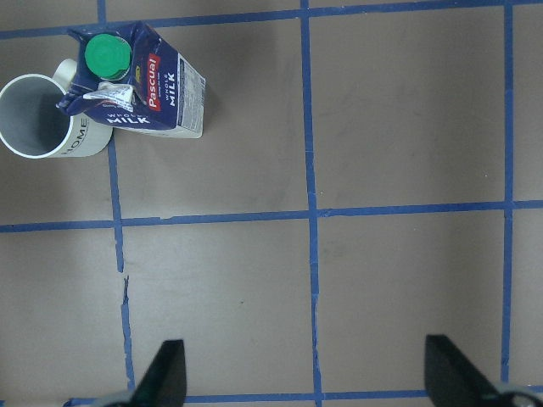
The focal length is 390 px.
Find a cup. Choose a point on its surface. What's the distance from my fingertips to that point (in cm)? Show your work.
Where the fingertips would meet: pixel (302, 345), depth ≈ 16.0 cm
Cup: pixel (35, 129), depth ≈ 44.9 cm
Forward = object depth - fingertip depth = 44.9 - 16.0 = 28.9 cm
Right of the fingertips ≈ -28.4 cm
Down from the fingertips ≈ -14.3 cm
Straight-line distance = √(forward² + right² + down²) = √(28.9² + (-28.4)² + (-14.3)²) = 43.0 cm
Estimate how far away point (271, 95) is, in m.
0.473
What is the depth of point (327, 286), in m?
0.495
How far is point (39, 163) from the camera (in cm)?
49.4
